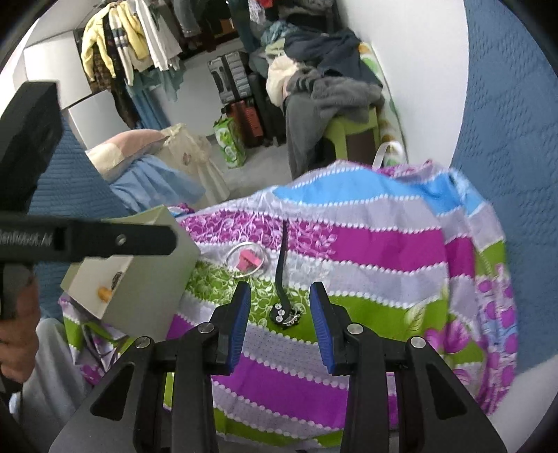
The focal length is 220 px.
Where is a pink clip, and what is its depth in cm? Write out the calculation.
Position in the image: (248, 260)
Opposite edges: (239, 270), (254, 254)
Span in pixels = √((254 − 239)² + (270 − 254)²) = 22 px
Actual span ≈ 3.0 cm
Distance from the camera = focal length × actual span / span in pixels = 220 × 3.0 / 22 = 30.0 cm
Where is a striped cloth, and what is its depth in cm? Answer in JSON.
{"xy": [404, 246], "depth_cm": 25.5}
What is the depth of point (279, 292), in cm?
24.8
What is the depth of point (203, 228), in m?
0.369
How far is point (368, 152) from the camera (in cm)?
71.6
